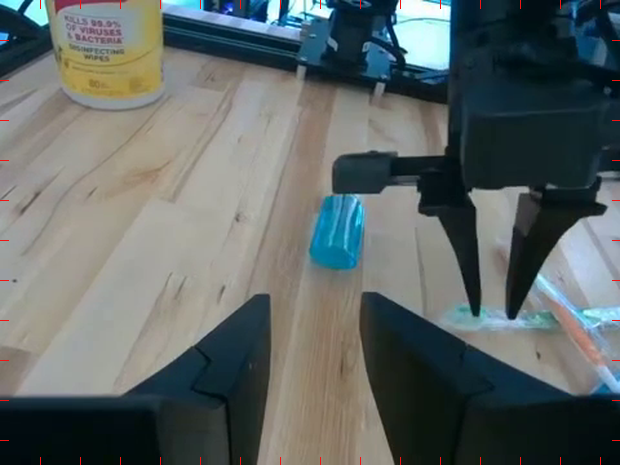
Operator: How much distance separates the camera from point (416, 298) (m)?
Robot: Looks like 0.303 m.
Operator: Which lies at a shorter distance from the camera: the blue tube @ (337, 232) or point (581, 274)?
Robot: The blue tube @ (337, 232).
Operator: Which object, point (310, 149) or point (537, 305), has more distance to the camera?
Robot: Point (310, 149) sits farther back.
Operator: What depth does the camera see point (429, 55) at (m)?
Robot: Maybe 0.653 m.
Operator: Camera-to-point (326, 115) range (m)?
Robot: Approximately 0.493 m.
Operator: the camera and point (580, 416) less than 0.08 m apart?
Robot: Yes.
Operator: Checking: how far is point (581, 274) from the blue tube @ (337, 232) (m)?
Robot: 0.213 m or so.
